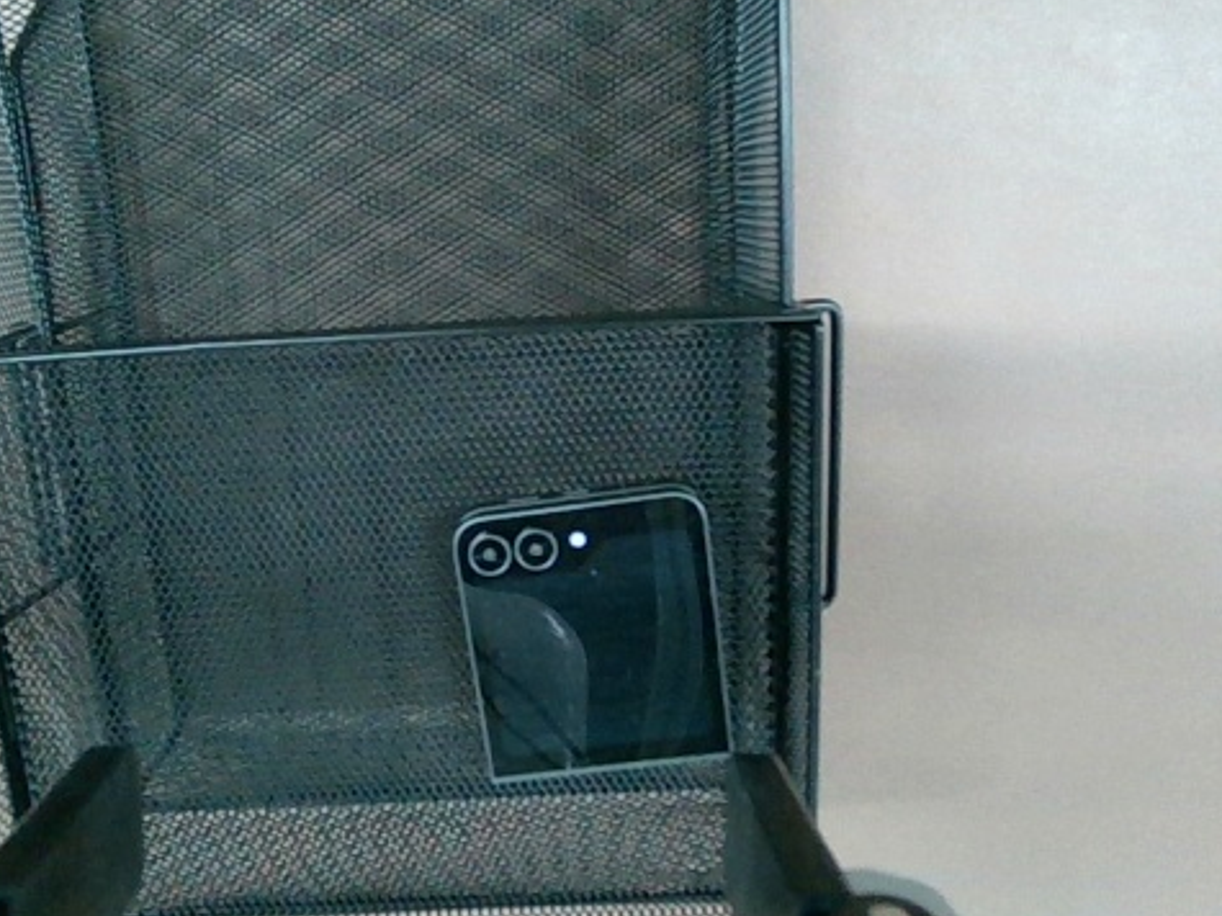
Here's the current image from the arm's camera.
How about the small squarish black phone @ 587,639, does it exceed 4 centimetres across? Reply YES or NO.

YES

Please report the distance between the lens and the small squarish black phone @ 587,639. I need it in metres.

0.291 metres

